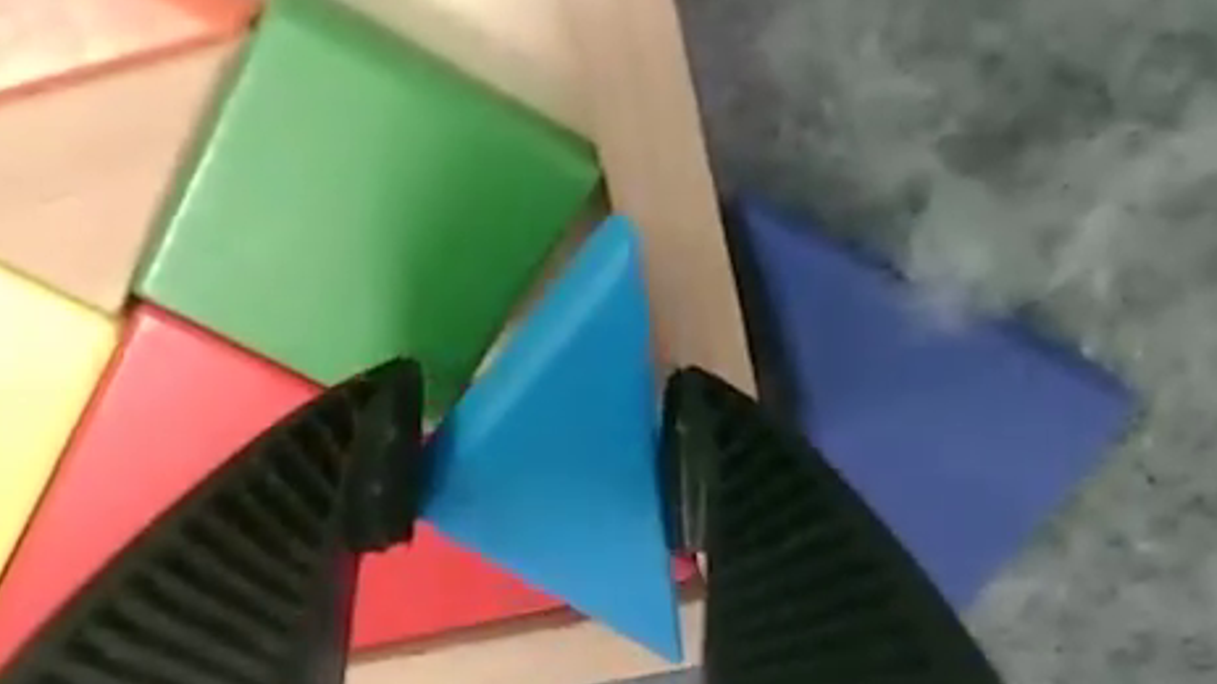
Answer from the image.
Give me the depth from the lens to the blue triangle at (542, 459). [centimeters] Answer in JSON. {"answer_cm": 13.0}
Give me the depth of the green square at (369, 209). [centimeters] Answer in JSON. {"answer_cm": 13.1}
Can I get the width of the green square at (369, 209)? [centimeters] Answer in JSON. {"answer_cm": 3.8}
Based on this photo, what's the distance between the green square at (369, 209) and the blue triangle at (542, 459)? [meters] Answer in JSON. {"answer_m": 0.033}
